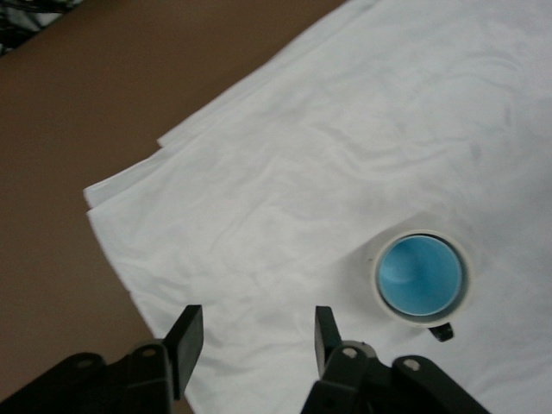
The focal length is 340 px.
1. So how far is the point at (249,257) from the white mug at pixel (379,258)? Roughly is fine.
16 cm
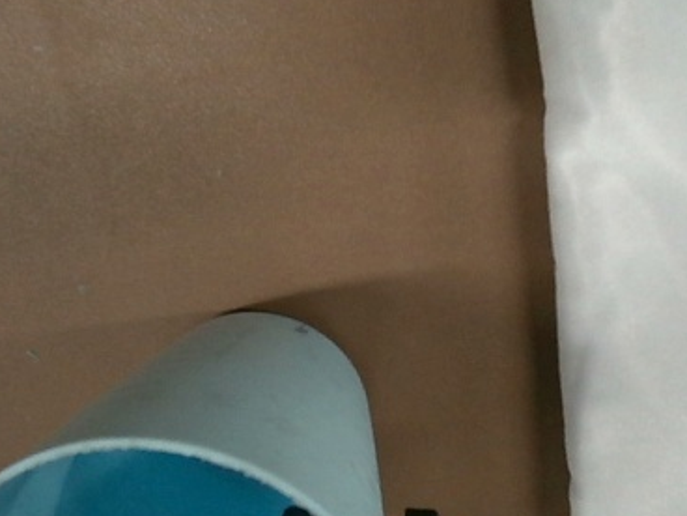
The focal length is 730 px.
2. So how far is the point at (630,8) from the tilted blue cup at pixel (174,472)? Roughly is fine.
15 cm
